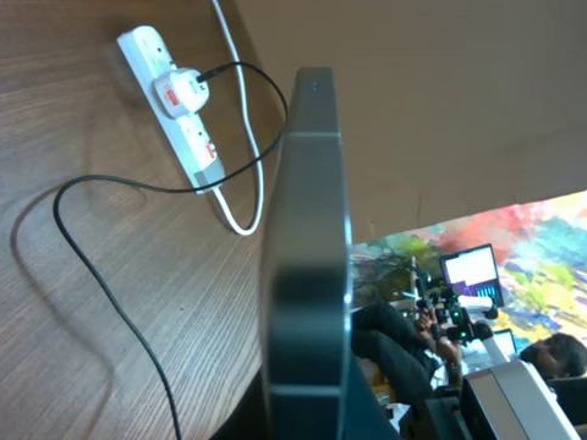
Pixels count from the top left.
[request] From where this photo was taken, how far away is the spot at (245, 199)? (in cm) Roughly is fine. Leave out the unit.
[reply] 64
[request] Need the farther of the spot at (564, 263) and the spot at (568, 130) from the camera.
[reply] spot at (564, 263)
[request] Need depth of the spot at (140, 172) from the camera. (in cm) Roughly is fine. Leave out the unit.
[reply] 44
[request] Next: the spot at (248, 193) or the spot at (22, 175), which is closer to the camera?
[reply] spot at (22, 175)
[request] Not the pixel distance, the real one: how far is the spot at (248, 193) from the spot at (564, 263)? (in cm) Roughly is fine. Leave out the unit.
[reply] 258
